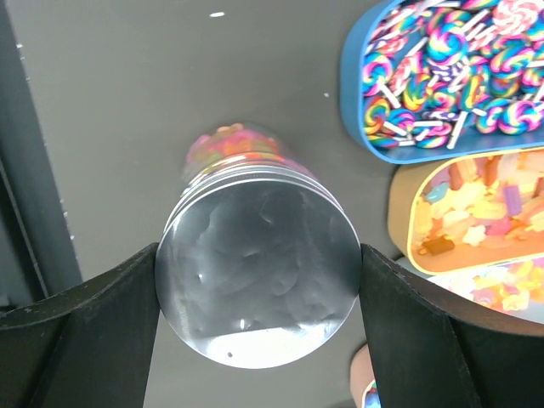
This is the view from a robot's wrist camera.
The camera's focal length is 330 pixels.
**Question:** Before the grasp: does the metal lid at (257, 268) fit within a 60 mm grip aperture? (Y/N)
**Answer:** N

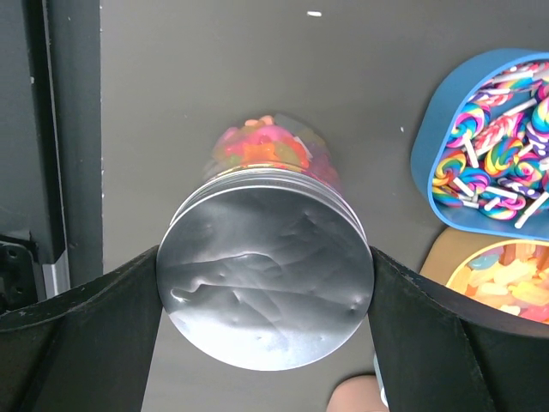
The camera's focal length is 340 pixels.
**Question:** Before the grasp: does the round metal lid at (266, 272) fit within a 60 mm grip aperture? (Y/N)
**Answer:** N

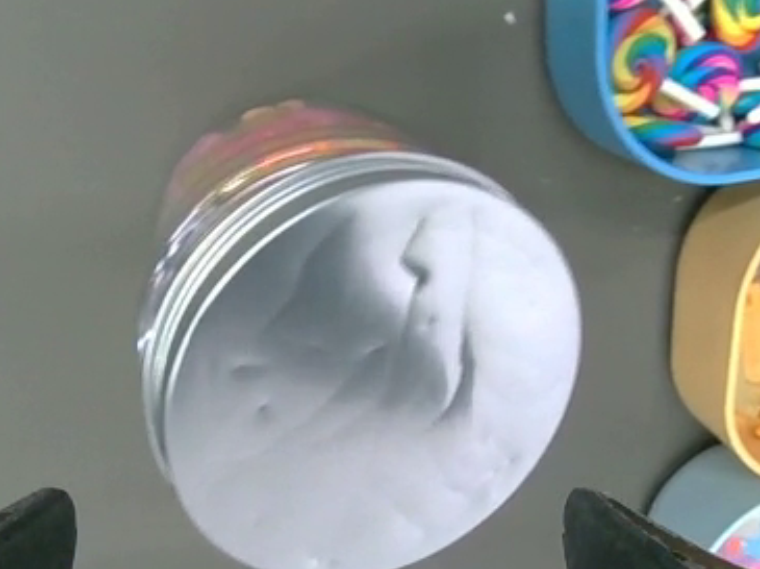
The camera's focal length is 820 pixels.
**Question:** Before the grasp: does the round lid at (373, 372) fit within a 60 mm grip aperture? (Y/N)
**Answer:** N

